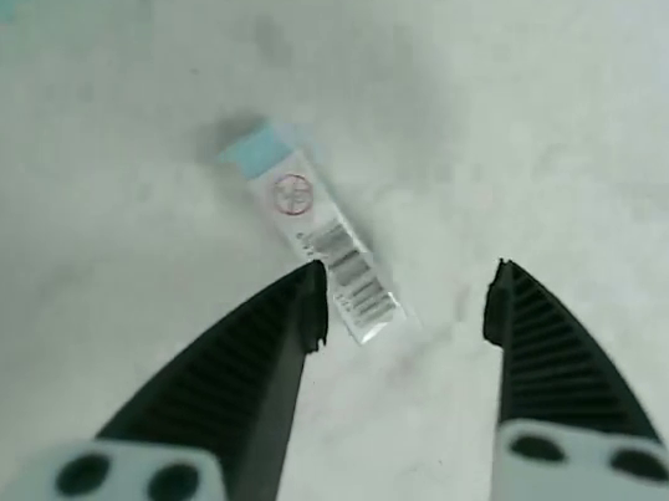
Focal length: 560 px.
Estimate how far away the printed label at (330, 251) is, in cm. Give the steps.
Real span ≈ 5.8 cm
Edges: (273, 166), (381, 327)
Span in pixels = √((381 − 273)² + (327 − 166)²) = 194 px
Depth = focal length × real span ÷ span in pixels = 560 × 5.8 ÷ 194 = 16.7 cm
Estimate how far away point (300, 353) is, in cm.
12.0
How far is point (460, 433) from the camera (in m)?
0.189
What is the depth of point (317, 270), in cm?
12.6
